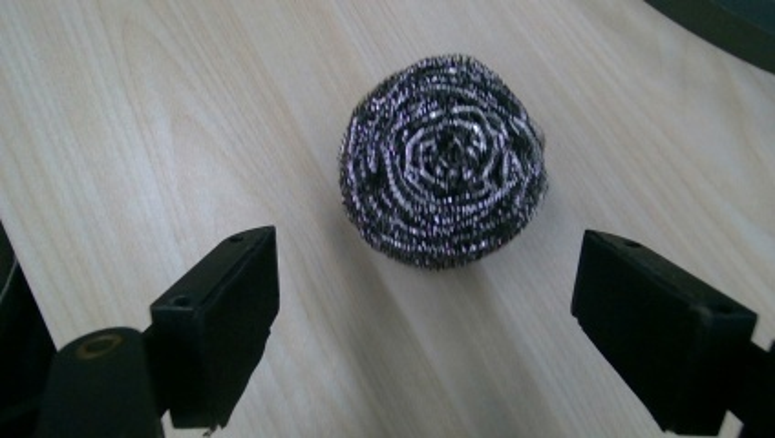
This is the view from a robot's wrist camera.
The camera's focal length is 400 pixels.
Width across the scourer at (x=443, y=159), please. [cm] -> 5.6 cm
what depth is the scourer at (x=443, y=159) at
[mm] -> 103 mm
